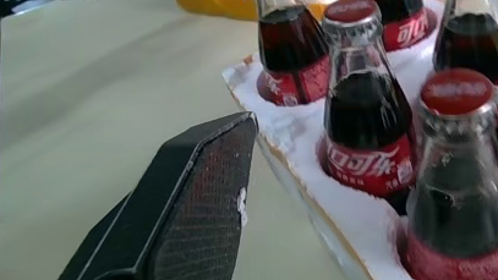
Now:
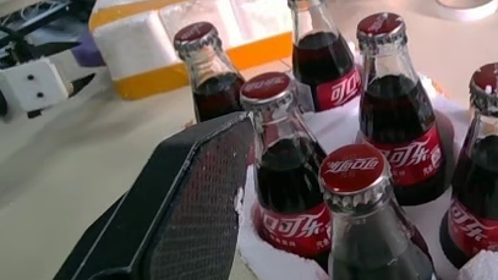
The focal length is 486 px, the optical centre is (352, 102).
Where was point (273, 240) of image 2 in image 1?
[340, 177]
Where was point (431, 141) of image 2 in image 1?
out of view
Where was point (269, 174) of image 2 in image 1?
[341, 108]
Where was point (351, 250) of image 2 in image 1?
[442, 182]
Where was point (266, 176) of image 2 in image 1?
[338, 109]
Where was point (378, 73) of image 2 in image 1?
[458, 12]
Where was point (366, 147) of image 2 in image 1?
[469, 72]
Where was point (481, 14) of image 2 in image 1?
out of view
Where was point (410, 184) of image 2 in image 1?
hidden
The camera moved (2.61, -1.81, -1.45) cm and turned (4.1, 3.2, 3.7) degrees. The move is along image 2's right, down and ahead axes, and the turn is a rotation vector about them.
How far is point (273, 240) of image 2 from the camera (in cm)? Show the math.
Same point in image 1: (340, 177)
Lens distortion: small
Corrected for the turn = (340, 177) rotated by (-4.1, -3.2, -3.7) degrees = (319, 215)
Disparity in x = 319 − 273 = 46 px
Pixels from centre = 319 − 352 = -33 px
Depth = (focal length × move right − pixels from centre × move ahead) ÷ disparity = (486 × 2.61 − (-33) × (-1.45)) ÷ 46 = (1268.46 − 47.85) ÷ 46 = 1220.61 ÷ 46 = 26.5 cm
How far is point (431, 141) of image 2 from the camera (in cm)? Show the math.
Same point in image 1: out of view, so can't triangulate
Depth ≈ 30.0 cm
